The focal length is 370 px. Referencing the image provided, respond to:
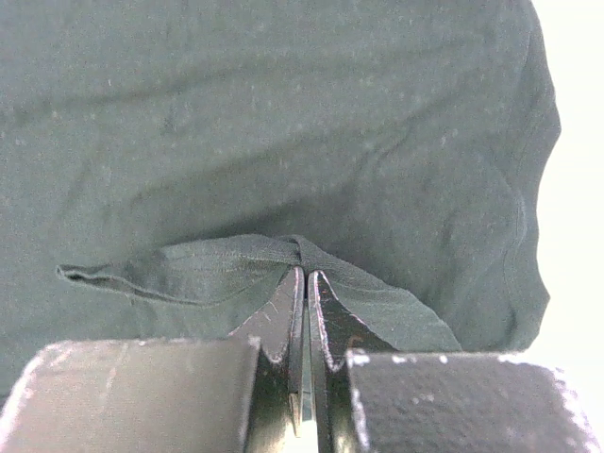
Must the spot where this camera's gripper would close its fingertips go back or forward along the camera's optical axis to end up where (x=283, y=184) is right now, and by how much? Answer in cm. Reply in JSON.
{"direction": "forward", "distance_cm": 12.1}

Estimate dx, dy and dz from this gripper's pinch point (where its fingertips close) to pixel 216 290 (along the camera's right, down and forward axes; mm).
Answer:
(-65, 23, 114)

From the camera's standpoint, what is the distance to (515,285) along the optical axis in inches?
11.38

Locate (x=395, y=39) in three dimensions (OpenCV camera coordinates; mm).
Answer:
(59, -133, 254)

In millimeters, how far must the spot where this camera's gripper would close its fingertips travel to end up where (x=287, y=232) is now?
130

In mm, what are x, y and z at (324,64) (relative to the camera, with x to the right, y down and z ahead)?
(10, -116, 256)

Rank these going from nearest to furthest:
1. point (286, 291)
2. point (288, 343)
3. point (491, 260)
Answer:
1. point (288, 343)
2. point (286, 291)
3. point (491, 260)

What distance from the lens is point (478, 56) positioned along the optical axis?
0.843 feet

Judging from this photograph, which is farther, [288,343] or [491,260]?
[491,260]

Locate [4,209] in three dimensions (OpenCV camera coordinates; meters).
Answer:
(-0.224, -0.016, 0.269)

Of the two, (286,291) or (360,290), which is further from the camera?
(360,290)

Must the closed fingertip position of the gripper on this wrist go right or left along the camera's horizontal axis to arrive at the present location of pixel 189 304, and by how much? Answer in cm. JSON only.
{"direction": "left", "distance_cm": 8.6}

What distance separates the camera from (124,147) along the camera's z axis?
26.3 centimetres

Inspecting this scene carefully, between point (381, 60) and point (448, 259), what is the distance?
15.3 centimetres

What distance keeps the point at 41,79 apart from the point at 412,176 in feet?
0.882

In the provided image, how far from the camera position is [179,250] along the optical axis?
260mm

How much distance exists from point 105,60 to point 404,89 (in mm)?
208

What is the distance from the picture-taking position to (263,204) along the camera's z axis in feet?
0.894

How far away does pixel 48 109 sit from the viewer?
25.7 centimetres

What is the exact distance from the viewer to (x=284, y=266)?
259mm

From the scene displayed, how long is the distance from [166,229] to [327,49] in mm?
172

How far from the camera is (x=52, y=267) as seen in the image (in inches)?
10.93

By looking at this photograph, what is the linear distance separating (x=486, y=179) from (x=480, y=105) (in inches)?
2.11

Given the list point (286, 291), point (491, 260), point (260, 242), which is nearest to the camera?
point (286, 291)

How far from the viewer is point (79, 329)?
0.936 feet

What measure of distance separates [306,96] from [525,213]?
183 millimetres

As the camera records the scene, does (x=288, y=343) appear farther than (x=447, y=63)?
No
